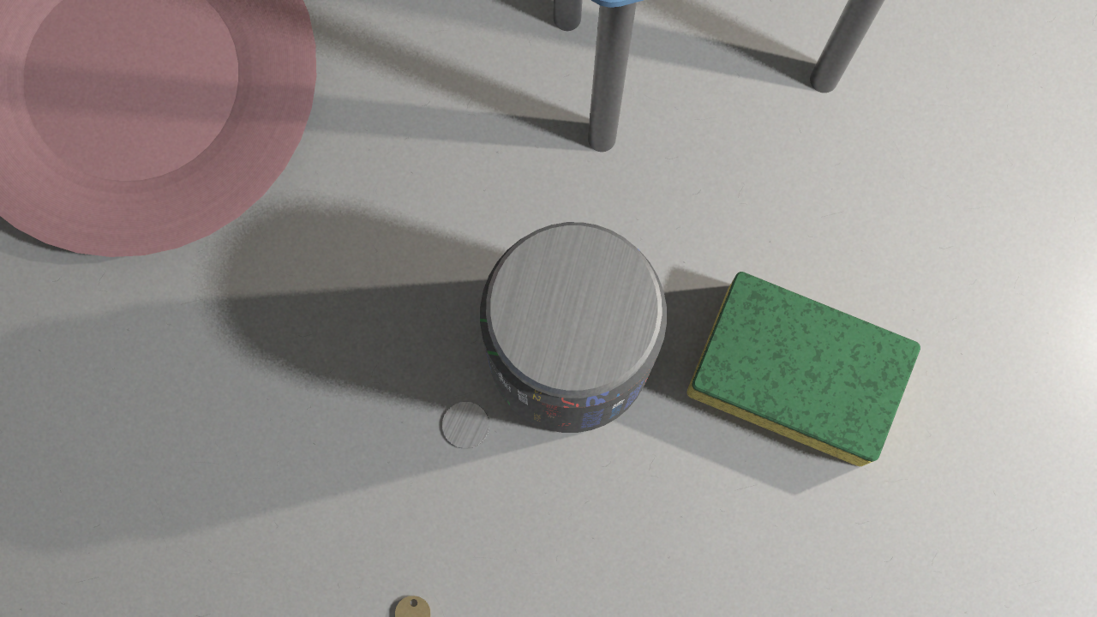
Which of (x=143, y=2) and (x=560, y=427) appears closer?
(x=560, y=427)

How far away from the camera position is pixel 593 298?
77.1 cm

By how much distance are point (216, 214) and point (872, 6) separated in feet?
1.16

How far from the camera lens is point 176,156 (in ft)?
3.04

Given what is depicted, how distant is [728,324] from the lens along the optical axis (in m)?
0.88

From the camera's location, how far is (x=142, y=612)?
892 millimetres

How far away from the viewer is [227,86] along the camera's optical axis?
934 mm

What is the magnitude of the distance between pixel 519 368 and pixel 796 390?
0.17 meters

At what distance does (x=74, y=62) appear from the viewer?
3.072ft

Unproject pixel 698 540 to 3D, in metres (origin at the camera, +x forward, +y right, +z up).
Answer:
(0.898, 0.078, -0.120)

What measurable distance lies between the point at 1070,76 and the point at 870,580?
294mm

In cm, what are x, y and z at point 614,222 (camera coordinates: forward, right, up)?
(92.6, 3.6, 4.6)

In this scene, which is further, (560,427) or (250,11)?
(250,11)

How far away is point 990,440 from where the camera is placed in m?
0.91

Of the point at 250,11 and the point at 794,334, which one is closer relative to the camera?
the point at 794,334

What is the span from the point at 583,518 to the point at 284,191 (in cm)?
23.7

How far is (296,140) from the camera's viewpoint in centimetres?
91.8

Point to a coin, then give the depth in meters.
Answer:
(465, 425), 0.906 meters
